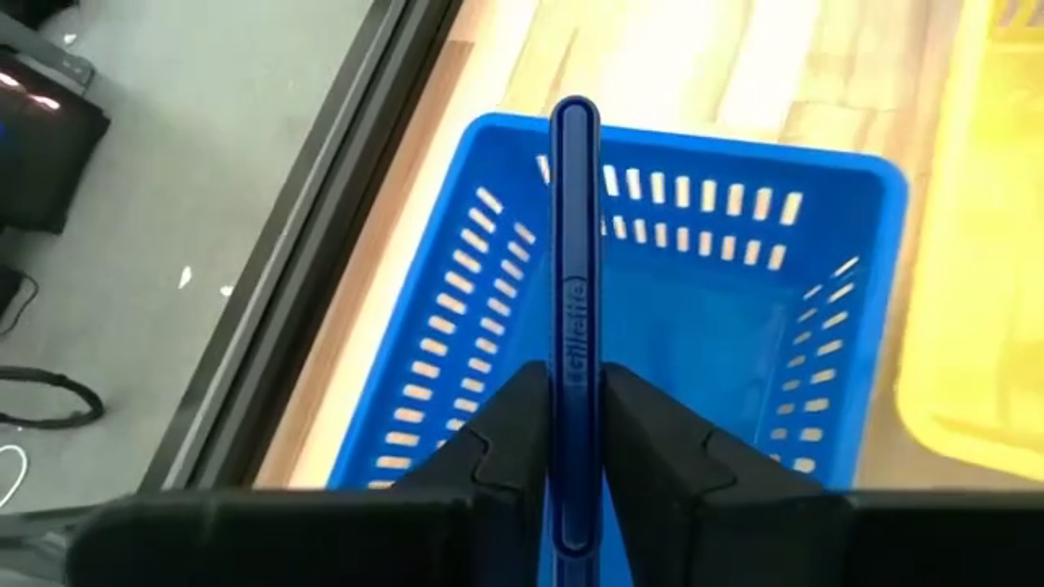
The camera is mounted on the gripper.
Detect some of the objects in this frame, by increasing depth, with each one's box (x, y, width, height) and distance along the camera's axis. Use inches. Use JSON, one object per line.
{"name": "yellow plastic basket", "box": [897, 0, 147, 481], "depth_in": 5.5}
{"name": "blue plastic basket", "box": [330, 114, 575, 374], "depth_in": 6.6}

